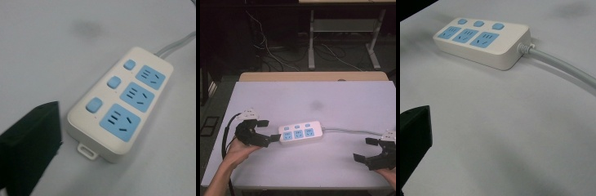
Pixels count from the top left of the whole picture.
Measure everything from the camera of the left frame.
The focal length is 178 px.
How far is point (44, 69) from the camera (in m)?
0.243
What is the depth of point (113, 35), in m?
0.327
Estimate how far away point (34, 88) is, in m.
0.221
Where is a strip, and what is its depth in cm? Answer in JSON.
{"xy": [122, 104], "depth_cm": 19.9}
